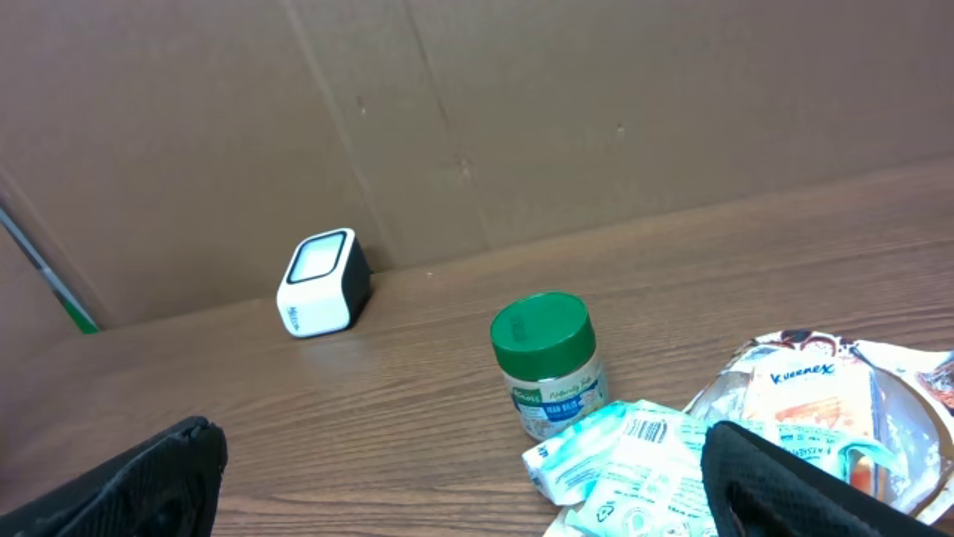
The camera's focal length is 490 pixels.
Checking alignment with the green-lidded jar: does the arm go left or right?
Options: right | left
right
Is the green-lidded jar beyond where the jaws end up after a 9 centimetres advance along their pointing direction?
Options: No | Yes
Yes
